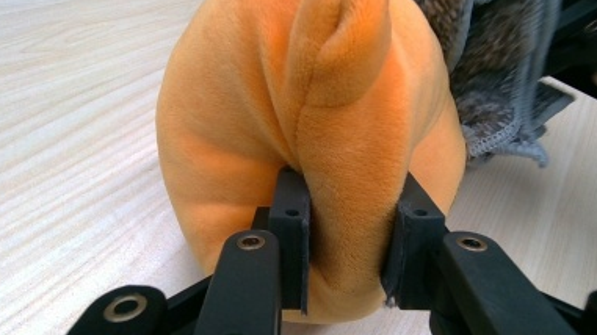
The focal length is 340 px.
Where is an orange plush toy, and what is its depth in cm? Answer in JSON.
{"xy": [306, 85], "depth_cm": 7.3}
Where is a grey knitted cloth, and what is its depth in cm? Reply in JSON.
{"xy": [492, 21], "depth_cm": 13.5}
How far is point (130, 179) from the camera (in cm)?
17.4
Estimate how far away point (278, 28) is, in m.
0.074
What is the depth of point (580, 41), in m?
0.121
